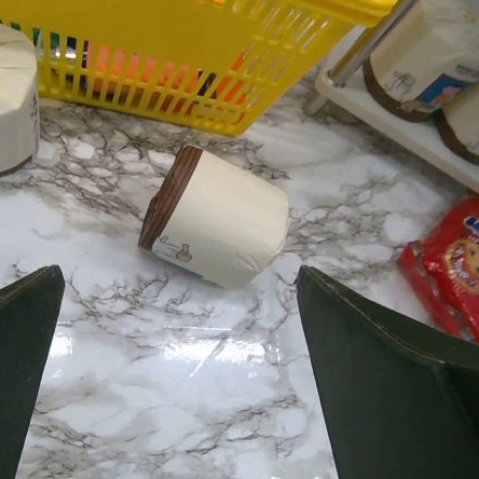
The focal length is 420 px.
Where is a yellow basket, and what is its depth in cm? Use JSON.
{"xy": [196, 44], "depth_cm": 37.8}
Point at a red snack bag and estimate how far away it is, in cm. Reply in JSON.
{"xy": [471, 273], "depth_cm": 48.6}
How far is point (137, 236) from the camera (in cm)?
44.2
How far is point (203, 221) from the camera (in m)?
0.352
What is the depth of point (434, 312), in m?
0.507
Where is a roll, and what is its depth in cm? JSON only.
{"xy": [216, 222], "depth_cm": 35.3}
